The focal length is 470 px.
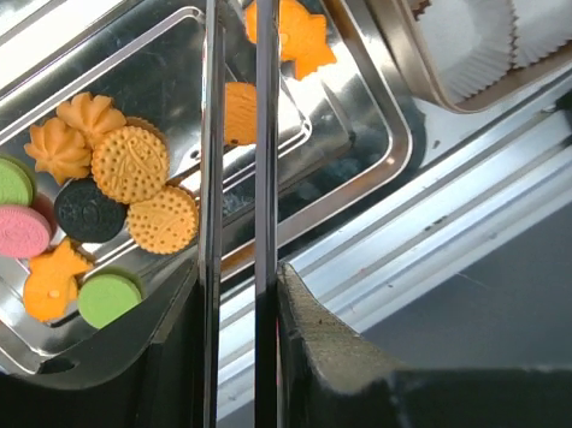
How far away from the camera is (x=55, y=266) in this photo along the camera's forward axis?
0.32m

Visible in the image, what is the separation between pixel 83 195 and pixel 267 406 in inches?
9.13

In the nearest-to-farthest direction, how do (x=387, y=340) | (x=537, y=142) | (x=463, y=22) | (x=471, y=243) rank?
(x=463, y=22) < (x=537, y=142) < (x=471, y=243) < (x=387, y=340)

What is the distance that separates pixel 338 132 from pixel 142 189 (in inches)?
5.31

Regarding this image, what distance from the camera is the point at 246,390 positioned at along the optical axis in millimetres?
390

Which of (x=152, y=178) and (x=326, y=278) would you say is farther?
(x=326, y=278)

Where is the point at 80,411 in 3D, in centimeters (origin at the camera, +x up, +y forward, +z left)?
(-1.9, 4.4, 2.0)

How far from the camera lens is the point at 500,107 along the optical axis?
0.33 metres

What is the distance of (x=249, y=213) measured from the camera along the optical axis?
33.3 centimetres

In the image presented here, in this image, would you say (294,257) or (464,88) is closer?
(464,88)

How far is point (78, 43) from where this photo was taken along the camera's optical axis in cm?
27.4

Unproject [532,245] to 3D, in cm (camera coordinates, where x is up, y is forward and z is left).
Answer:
(-2.4, 37.2, -19.1)

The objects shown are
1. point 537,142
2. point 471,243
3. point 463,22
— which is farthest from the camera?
point 471,243

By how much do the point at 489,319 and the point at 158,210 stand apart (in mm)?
278

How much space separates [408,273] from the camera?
14.49 inches

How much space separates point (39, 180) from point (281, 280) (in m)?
0.24

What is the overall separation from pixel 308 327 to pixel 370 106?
0.25 m

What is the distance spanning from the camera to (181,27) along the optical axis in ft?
0.91

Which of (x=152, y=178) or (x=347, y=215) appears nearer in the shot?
(x=152, y=178)

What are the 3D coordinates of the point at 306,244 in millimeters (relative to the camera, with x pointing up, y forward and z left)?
(-22, 339, -14)

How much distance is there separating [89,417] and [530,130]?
360mm

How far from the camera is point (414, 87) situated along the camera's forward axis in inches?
11.39

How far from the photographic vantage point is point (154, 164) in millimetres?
293
